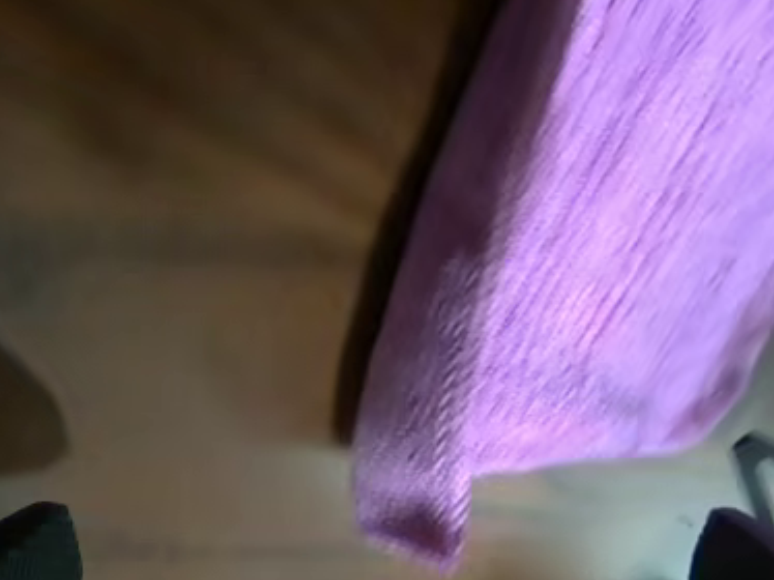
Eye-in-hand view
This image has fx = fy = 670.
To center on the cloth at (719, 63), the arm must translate right.
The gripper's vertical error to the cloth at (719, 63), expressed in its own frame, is 0.052 meters up.
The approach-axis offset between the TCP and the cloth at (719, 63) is 0.110 meters.
